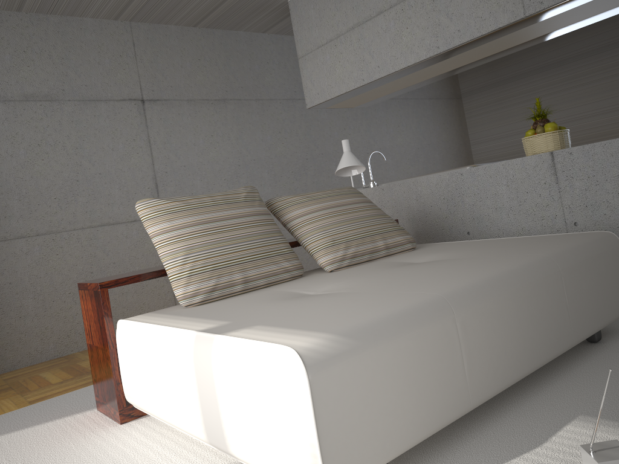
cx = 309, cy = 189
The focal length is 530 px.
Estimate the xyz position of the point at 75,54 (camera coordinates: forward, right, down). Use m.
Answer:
(5.15, -2.25, -1.30)

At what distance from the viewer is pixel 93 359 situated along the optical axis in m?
2.92

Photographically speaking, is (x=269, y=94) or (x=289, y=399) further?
(x=269, y=94)

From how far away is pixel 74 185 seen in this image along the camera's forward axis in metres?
4.98

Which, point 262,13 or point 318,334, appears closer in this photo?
point 318,334

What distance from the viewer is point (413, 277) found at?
2.41 metres

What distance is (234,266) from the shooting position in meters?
2.82

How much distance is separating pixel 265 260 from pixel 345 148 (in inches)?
62.6

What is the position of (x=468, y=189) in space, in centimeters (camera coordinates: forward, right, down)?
(422, 125, 0)

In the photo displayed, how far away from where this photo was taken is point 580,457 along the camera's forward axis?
1652 millimetres

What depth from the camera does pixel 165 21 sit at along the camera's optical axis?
5.69m

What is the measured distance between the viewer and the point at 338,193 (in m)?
3.62

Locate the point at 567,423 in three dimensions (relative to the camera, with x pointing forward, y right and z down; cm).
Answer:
(188, 91, 82)

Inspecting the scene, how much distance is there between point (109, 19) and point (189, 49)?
882 millimetres

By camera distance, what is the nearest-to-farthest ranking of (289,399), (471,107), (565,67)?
(289,399), (565,67), (471,107)

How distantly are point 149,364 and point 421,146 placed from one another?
252 inches

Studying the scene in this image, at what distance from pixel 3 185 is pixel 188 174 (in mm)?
1739

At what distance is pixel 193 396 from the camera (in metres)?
2.01

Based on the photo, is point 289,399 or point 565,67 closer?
point 289,399

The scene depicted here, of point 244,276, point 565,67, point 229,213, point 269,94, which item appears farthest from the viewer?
point 565,67

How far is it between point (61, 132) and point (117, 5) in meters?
1.33

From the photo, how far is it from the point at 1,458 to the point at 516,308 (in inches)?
95.1

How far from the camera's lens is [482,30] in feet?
13.0
